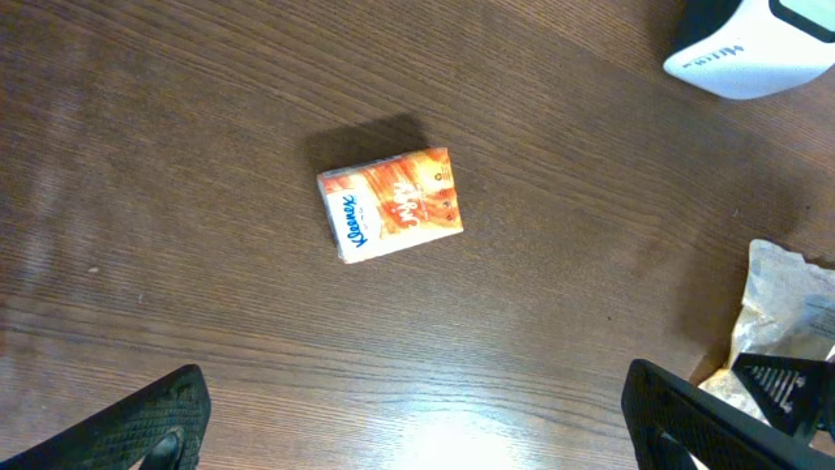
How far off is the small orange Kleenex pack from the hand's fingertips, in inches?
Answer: 6.1
